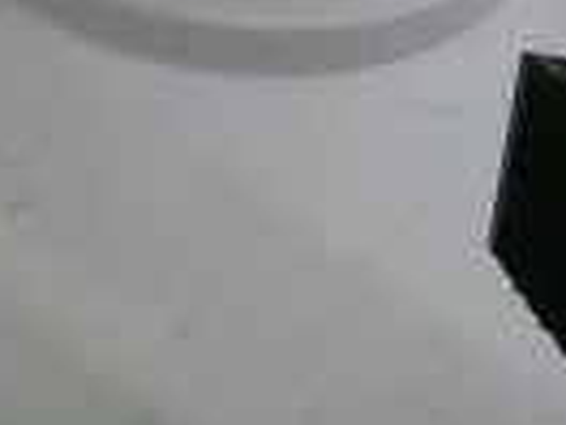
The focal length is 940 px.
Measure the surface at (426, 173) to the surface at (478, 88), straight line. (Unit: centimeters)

roughly 3 cm

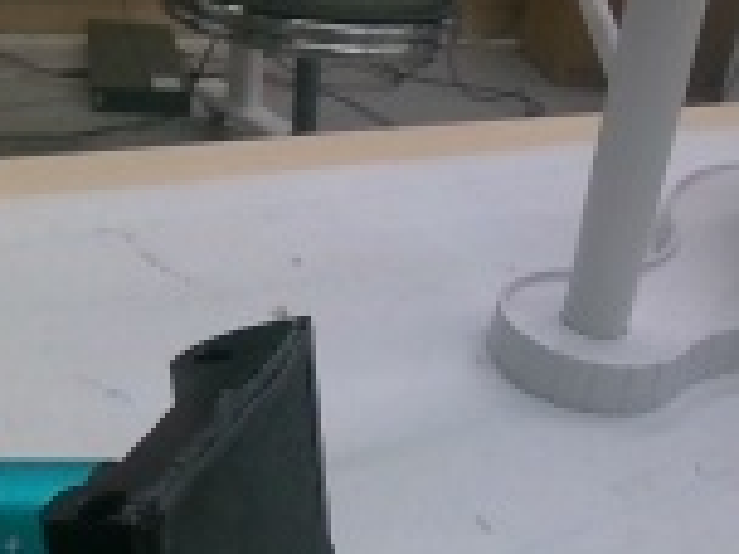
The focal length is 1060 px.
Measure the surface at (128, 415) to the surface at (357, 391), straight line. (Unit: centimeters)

roughly 6 cm

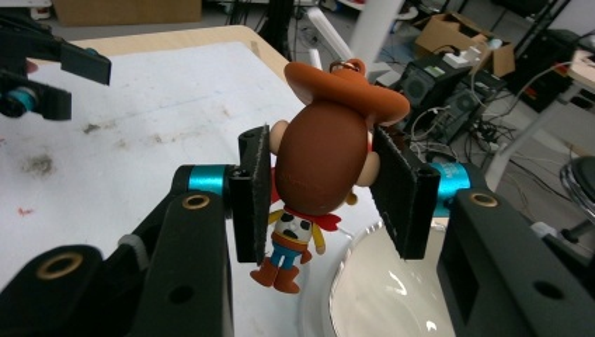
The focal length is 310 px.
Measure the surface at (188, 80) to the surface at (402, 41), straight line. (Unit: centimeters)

roughly 246 cm

